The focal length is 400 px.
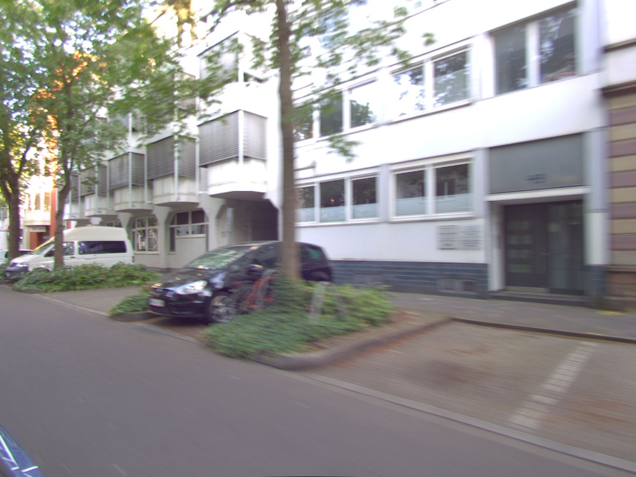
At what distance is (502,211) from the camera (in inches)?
418

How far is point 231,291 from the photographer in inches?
254

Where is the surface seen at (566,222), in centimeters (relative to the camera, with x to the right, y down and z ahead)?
(602, -38, 970)

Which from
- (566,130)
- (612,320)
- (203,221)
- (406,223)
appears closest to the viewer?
(612,320)

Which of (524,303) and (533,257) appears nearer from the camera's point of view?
(524,303)

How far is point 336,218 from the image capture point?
518 inches

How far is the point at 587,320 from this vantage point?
24.5 feet

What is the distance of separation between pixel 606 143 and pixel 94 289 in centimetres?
1555

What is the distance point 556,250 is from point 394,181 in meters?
4.52

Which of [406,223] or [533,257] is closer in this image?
[533,257]

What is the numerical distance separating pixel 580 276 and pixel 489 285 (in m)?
2.05

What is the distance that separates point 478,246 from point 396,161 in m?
3.32

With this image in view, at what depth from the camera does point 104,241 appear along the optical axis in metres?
17.8

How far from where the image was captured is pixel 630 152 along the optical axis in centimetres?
797

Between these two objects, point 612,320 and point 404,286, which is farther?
point 404,286

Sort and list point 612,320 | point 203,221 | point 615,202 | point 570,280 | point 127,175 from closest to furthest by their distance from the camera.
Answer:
point 612,320 → point 615,202 → point 570,280 → point 203,221 → point 127,175

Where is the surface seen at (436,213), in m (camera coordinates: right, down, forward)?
(3.23, -0.67, 10.89)

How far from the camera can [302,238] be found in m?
14.0

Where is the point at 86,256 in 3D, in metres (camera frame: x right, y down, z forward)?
(-10.10, 0.77, 17.12)

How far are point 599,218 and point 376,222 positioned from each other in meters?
5.53

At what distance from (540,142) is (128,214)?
71.2 feet

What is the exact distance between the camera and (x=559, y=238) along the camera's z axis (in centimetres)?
981

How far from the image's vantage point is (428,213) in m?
10.9
